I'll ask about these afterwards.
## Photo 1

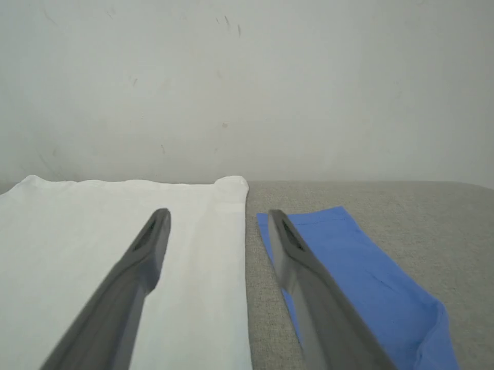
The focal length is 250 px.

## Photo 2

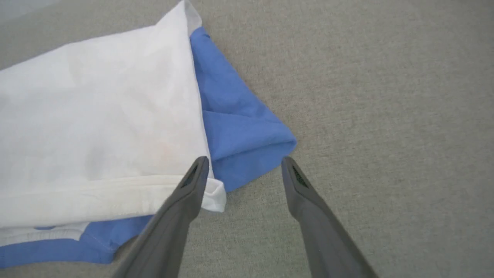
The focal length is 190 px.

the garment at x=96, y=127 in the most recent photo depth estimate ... 6.3 inches
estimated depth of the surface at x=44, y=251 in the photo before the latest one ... 9.1 inches
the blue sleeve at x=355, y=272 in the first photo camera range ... 9.0 inches
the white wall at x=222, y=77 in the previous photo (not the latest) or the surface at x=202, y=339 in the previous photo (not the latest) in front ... the surface at x=202, y=339 in the previous photo (not the latest)
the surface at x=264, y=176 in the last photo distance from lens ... 5.9 inches
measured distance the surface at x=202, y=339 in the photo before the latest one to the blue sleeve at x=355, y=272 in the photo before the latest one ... 5.5 inches
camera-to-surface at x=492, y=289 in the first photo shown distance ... 8.8 inches
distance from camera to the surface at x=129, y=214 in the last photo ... 5.3 inches
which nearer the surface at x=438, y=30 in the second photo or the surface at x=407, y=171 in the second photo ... the surface at x=407, y=171 in the second photo
